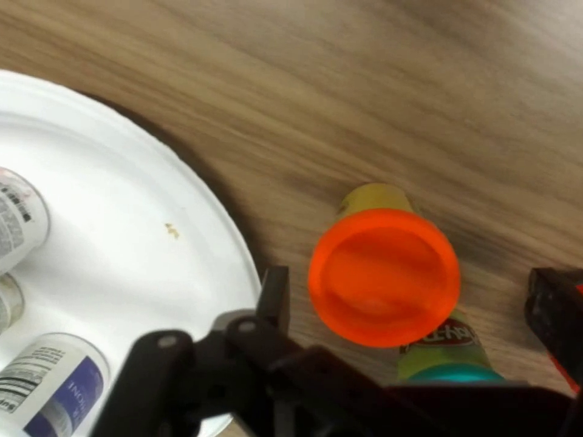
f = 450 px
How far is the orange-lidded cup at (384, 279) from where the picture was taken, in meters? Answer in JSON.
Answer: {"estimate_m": 0.152}
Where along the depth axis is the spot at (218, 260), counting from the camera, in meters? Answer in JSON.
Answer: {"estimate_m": 0.197}
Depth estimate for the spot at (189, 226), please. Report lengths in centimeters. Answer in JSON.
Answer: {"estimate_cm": 20.0}
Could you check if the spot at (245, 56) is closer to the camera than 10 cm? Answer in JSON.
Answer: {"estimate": false}
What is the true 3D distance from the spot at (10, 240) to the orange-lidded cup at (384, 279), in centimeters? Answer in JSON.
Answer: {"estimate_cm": 15.7}
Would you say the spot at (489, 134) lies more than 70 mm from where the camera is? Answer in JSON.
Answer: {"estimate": true}
